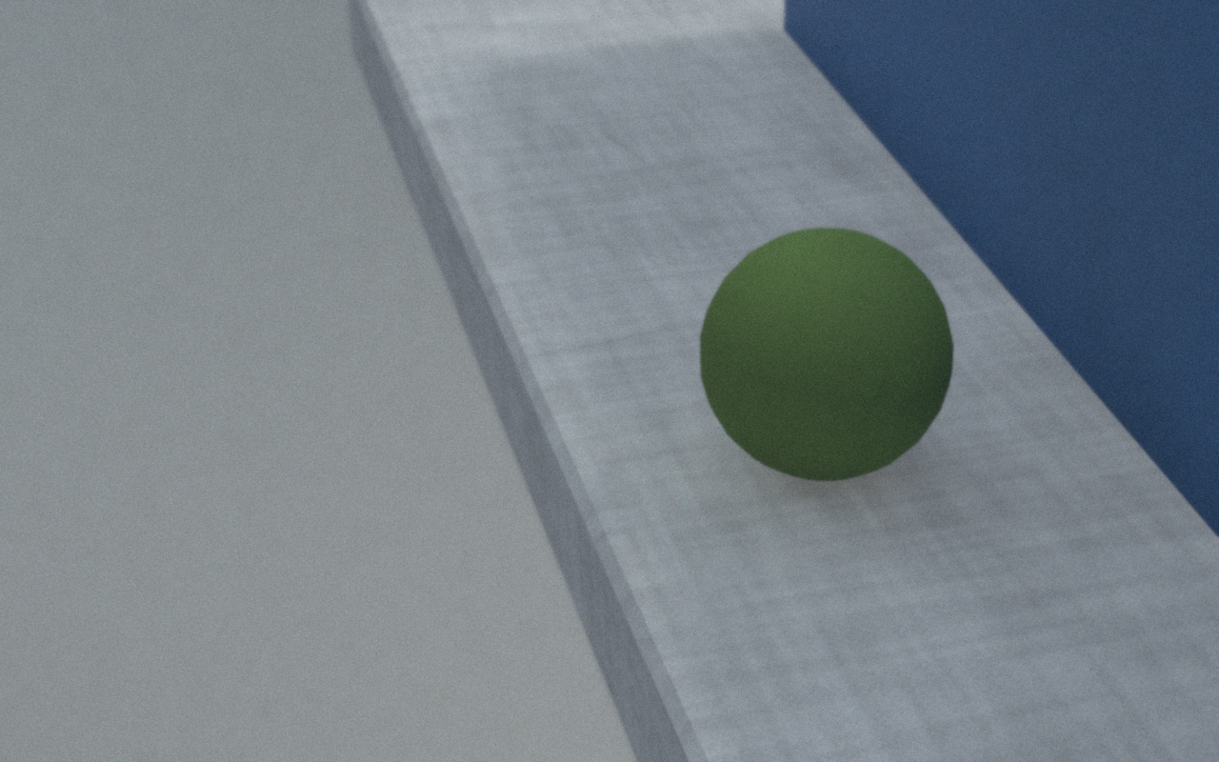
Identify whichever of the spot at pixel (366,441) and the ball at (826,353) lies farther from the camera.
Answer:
spot at pixel (366,441)
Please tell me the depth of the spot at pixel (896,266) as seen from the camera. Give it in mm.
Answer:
325
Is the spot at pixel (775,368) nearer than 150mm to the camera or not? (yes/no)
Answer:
No
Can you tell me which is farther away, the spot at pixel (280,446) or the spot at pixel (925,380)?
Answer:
spot at pixel (280,446)
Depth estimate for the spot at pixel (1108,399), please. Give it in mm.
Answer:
359
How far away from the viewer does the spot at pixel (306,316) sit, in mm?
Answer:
2478
